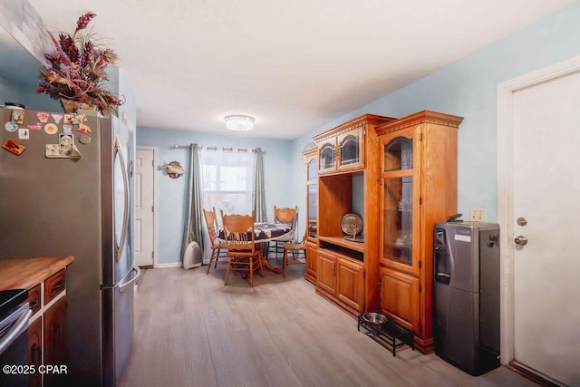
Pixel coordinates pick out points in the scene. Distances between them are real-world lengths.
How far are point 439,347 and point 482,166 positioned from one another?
58.7 inches

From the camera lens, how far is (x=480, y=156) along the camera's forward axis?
2178 mm

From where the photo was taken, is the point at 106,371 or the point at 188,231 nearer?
the point at 106,371

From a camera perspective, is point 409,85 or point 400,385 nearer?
point 400,385

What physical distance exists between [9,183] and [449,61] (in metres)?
3.26

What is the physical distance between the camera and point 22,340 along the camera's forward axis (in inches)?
42.3

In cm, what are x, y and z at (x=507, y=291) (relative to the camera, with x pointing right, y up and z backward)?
(163, -73, -201)

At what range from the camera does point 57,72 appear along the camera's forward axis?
173cm

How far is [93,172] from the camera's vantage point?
5.26 ft

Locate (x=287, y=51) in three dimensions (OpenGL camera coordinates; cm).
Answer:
(-2, 117, -221)

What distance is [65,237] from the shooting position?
5.13 ft

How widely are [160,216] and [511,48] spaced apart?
16.6 ft

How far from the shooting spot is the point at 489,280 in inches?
78.2

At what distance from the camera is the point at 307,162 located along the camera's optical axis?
4113 mm

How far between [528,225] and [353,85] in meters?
1.99

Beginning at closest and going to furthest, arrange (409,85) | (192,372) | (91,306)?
(91,306) → (192,372) → (409,85)

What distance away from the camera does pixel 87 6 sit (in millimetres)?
1695

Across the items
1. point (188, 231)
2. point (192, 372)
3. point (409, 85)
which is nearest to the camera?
point (192, 372)

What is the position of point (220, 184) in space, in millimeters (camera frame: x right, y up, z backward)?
(-1332, 174, -5168)

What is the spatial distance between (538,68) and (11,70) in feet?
11.1

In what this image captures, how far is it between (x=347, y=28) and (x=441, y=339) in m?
2.46

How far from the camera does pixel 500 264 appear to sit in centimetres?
204

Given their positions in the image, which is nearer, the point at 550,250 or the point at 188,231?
the point at 550,250
